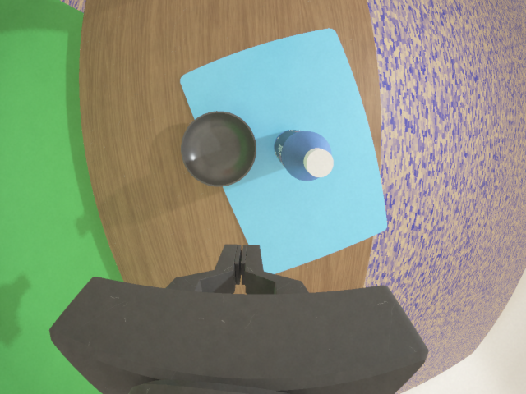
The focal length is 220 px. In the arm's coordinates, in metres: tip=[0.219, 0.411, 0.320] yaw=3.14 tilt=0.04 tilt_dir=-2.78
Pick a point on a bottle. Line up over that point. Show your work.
Bottle: at (298, 152)
Going straight down, the gripper lands at: (248, 170)
Gap right in the image ≈ 0.060 m
Gap up in the image ≈ 0.045 m
Image right, in the arm's axes = (cos(yaw), sin(yaw)) = (cos(3.14), sin(3.14)) = (-1.000, 0.002)
Image up, in the arm's axes = (-sin(yaw), cos(yaw)) = (-0.002, -1.000)
Move = gap right · image right + gap up · image up = 0.060 · (-1.000, 0.002) + 0.045 · (-0.002, -1.000) = (-0.060, -0.045) m
Goal = tip + move = (0.219, 0.411) + (-0.060, -0.045) = (0.159, 0.366) m
Length of the move = √((-0.060)² + (-0.045)²) = 0.075 m
Lined up already (within 0.02 m)? 0.075 ≥ 0.02, so no
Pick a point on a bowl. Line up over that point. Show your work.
Bowl: at (219, 148)
Going straight down, the gripper lands at: (248, 170)
Gap right in the image ≈ -0.052 m
Gap up in the image ≈ 0.035 m
Image right, in the arm's axes = (cos(yaw), sin(yaw)) = (cos(3.14), sin(3.14)) = (-1.000, 0.002)
Image up, in the arm's axes = (-sin(yaw), cos(yaw)) = (-0.002, -1.000)
Move = gap right · image right + gap up · image up = -0.052 · (-1.000, 0.002) + 0.035 · (-0.002, -1.000) = (0.052, -0.035) m
Goal = tip + move = (0.219, 0.411) + (0.052, -0.035) = (0.271, 0.376) m
Length of the move = √(0.052² + (-0.035)²) = 0.063 m
Lined up already (within 0.02 m)? 0.063 ≥ 0.02, so no
